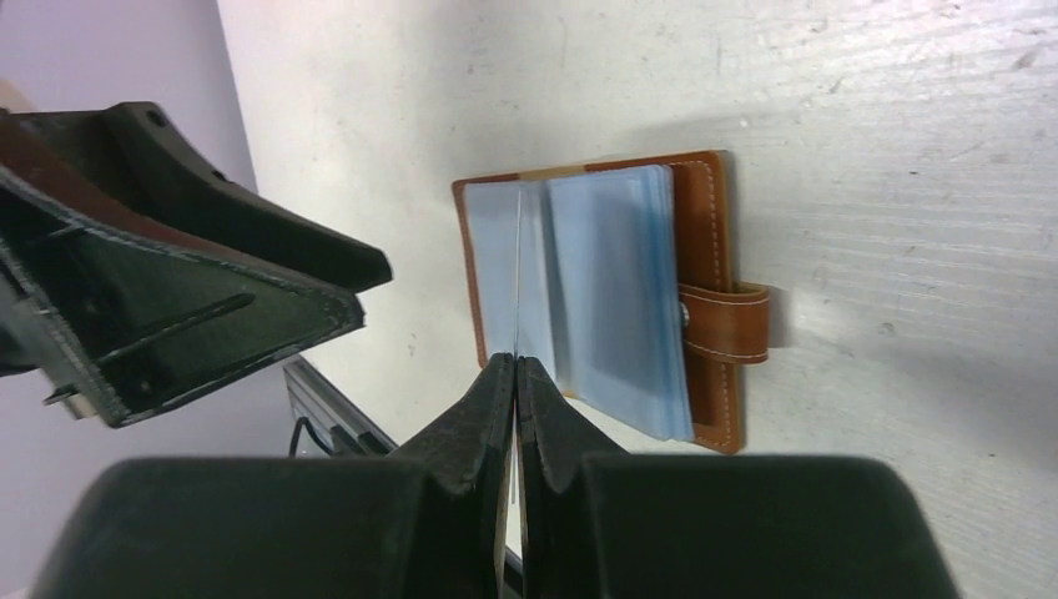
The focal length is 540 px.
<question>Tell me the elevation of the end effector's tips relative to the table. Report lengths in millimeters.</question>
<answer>I'd estimate 76mm.</answer>
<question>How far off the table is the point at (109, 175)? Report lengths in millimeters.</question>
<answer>Its height is 149mm.</answer>
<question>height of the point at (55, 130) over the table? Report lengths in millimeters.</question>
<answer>Its height is 160mm.</answer>
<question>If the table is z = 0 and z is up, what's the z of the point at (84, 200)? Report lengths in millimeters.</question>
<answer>Its height is 158mm.</answer>
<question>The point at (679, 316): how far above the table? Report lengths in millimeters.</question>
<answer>Its height is 15mm.</answer>
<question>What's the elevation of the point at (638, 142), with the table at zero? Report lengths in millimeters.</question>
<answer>Its height is 0mm.</answer>
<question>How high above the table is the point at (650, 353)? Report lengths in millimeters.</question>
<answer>Its height is 18mm.</answer>
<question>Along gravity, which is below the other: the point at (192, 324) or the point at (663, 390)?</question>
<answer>It's the point at (663, 390).</answer>
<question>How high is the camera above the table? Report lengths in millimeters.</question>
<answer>The camera is at 155mm.</answer>
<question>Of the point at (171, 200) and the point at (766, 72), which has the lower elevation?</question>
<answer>It's the point at (766, 72).</answer>
